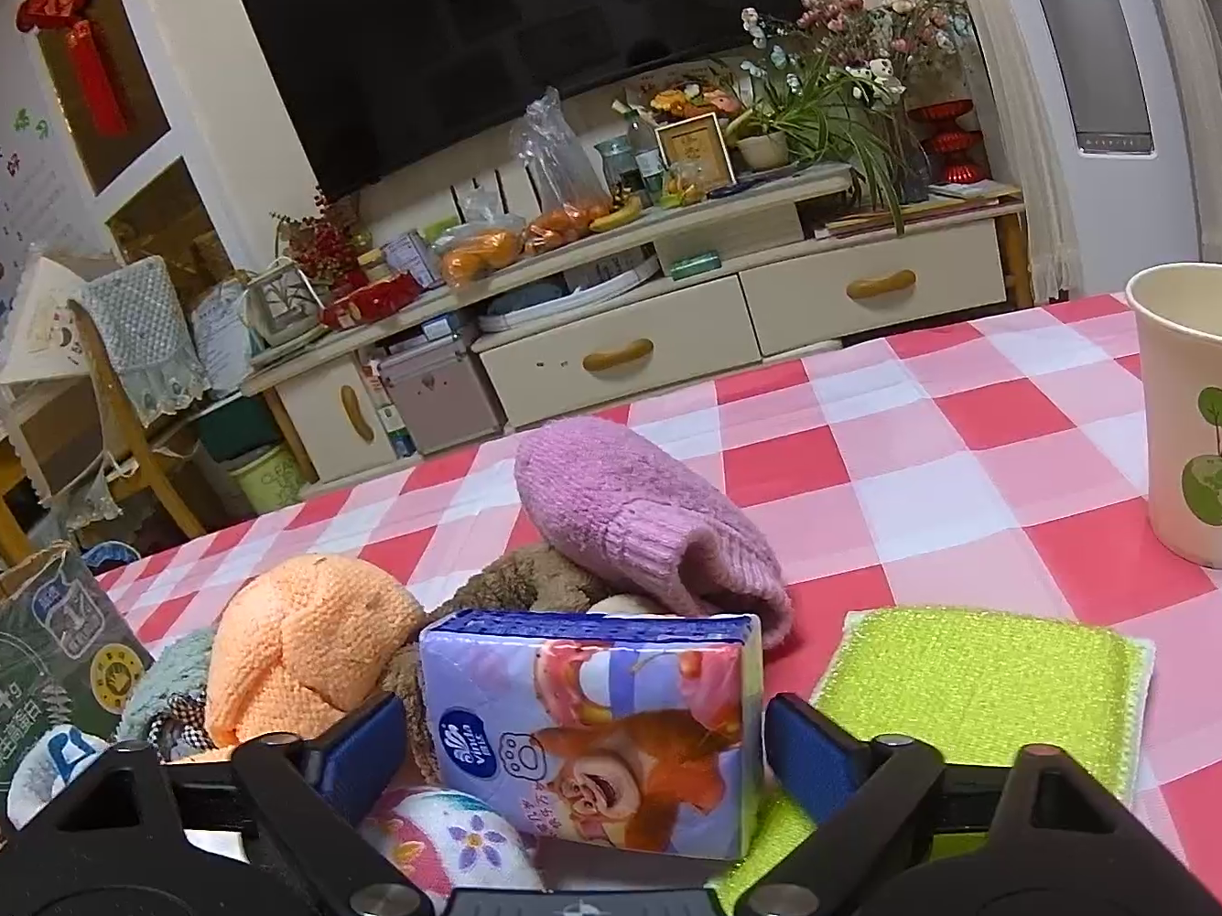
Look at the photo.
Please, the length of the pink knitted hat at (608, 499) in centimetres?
9.4 centimeters

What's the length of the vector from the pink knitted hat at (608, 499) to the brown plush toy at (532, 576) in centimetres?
3.7 centimeters

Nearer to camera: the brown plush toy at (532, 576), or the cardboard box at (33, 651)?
the brown plush toy

